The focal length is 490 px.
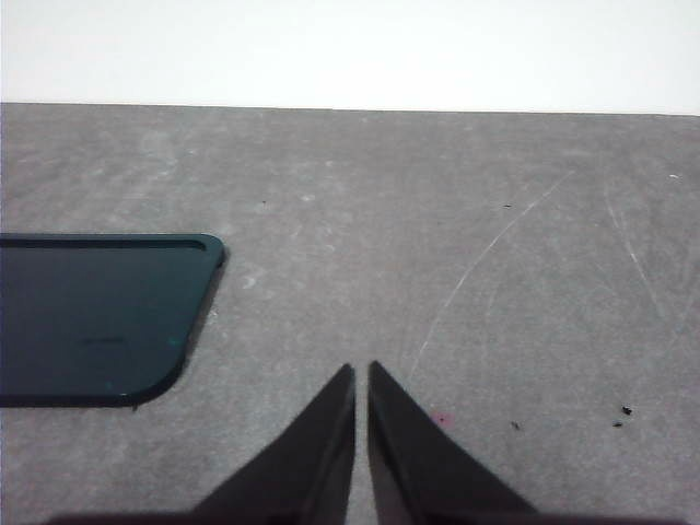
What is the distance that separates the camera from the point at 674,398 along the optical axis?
0.269 m

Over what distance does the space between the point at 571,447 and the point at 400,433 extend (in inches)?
7.59

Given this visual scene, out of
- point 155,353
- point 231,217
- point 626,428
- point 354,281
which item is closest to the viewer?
point 626,428

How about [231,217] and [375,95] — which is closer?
[231,217]

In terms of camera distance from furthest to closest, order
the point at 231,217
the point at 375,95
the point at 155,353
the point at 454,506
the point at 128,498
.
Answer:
1. the point at 375,95
2. the point at 231,217
3. the point at 155,353
4. the point at 128,498
5. the point at 454,506

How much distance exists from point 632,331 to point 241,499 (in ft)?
1.017

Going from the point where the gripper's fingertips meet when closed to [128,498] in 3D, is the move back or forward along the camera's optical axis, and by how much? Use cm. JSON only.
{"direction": "forward", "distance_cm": 9.1}

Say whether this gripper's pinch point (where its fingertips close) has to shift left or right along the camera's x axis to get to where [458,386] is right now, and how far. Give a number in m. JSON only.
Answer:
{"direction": "right", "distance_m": 0.054}

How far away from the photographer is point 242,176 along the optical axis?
498mm

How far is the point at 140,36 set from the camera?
2.115 ft

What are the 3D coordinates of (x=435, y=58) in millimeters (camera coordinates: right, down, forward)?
(102, -269, 656)

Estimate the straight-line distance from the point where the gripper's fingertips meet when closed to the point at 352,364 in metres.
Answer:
0.164

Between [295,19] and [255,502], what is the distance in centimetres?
66.4

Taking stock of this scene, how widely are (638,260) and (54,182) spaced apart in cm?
52.2

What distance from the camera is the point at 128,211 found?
0.430 m

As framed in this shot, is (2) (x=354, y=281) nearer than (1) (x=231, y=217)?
Yes

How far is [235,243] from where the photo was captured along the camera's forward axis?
39.1 centimetres

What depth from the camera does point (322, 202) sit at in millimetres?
453

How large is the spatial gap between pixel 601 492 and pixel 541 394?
0.188ft

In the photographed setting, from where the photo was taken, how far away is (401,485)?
0.076 m

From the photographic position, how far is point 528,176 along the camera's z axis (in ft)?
1.679

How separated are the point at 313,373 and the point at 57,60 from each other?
63.4 cm

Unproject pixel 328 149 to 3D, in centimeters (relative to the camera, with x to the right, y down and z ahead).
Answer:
(-3.5, -12.8, 56.4)

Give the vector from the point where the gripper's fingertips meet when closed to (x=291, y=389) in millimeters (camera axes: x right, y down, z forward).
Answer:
(-37, 40, 144)

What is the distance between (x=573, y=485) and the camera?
225 mm

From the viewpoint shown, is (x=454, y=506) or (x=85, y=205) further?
(x=85, y=205)

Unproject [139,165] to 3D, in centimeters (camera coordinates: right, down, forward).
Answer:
(-22.7, -9.9, 51.3)
